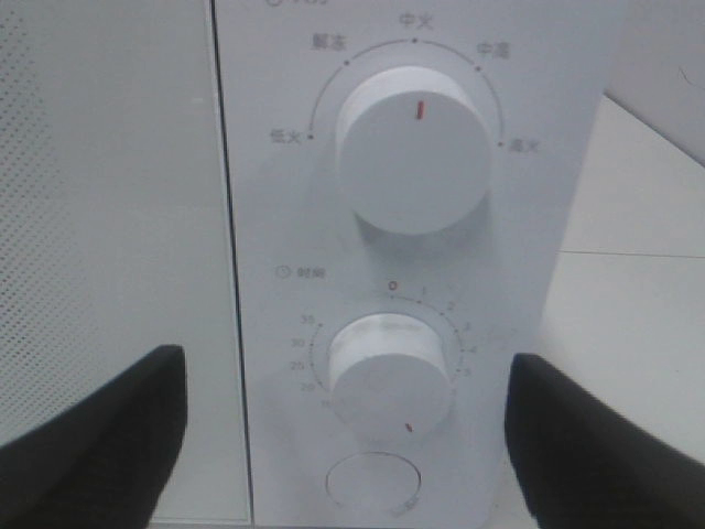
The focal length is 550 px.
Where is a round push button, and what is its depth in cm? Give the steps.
Position in the image: (373, 481)
Edge pixels: (326, 476), (419, 488)
Span in the image = √((419 − 326)² + (488 − 476)²) = 94 px
Physical span ≈ 3.6 cm
Distance from the camera = focal length × physical span ÷ span in the image = 550 × 3.6 ÷ 94 = 21.1 cm
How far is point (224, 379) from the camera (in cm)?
17.9
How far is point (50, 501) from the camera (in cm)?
6.2
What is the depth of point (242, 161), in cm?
14.1
